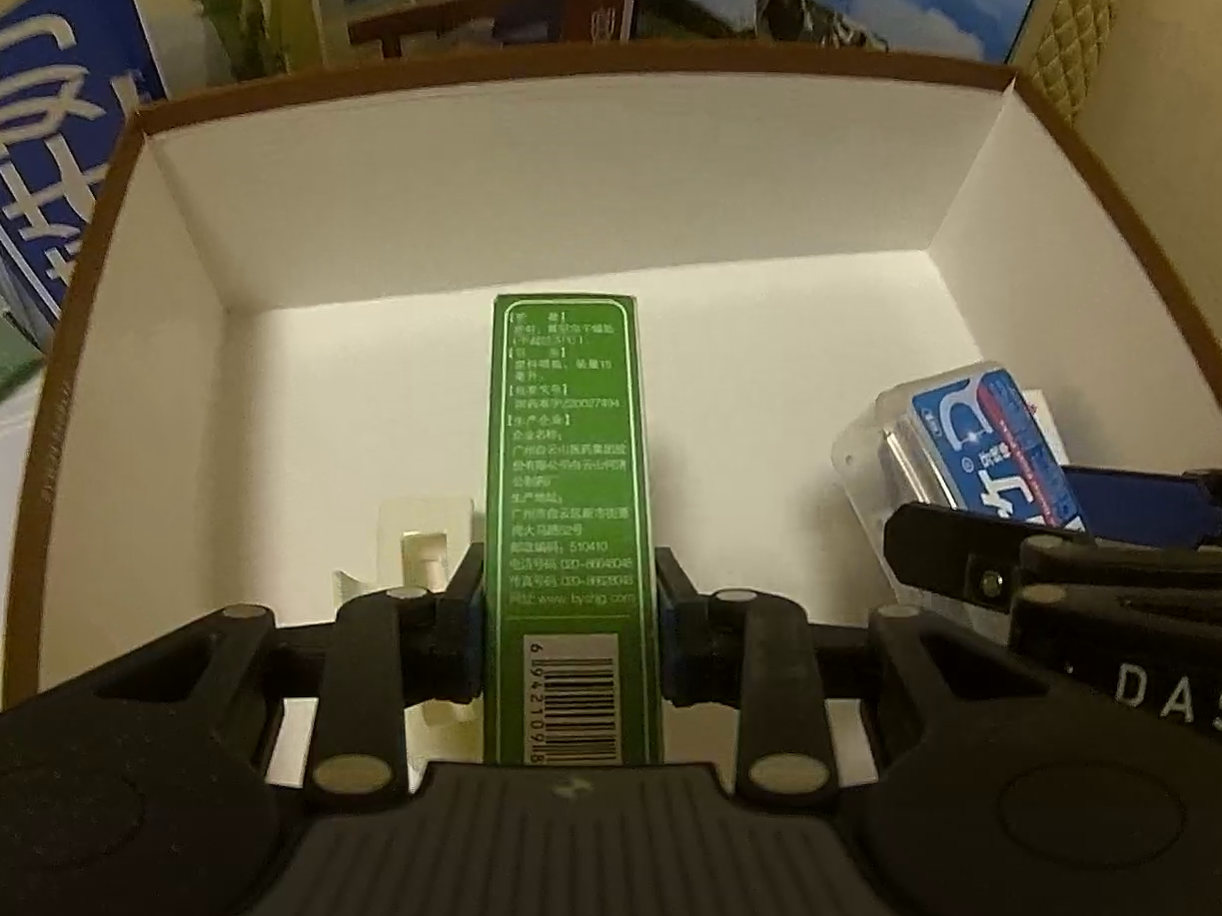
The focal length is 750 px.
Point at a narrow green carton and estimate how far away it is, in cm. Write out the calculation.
Position in the image: (567, 446)
Endpoints: (486, 530), (650, 530)
Size in pixels = 650 − 486 = 164 px
Actual size ≈ 2.8 cm
Depth = focal length × actual size / size in pixels = 750 × 2.8 / 164 = 12.8 cm
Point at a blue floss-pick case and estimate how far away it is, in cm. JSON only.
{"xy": [981, 436], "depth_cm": 15.9}
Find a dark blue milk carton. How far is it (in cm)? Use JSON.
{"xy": [42, 76], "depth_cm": 18.7}
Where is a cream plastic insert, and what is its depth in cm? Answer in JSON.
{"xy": [412, 545], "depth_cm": 23.3}
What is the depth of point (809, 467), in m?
0.278
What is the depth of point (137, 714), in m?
0.061
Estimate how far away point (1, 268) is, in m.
0.237
